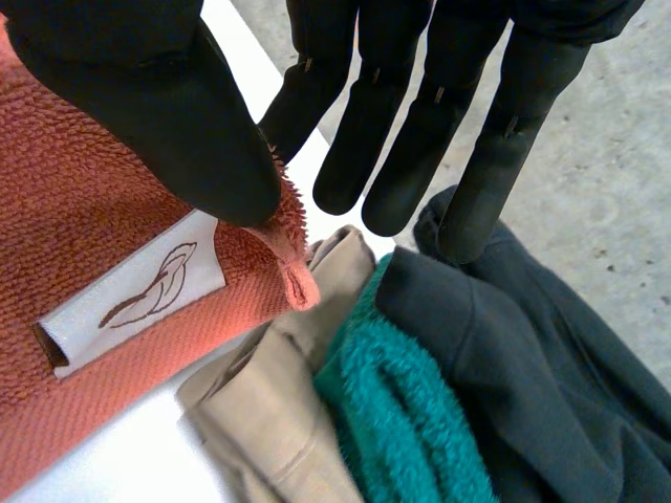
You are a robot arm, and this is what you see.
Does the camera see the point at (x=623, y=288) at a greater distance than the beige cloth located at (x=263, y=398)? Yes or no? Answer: yes
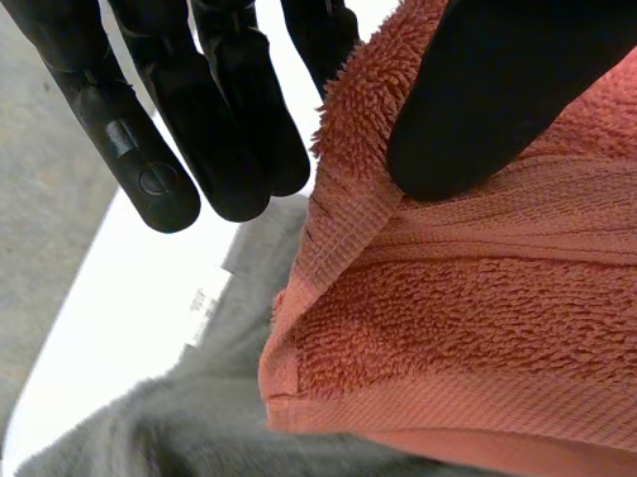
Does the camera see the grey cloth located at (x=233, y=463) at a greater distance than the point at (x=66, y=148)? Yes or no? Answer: no
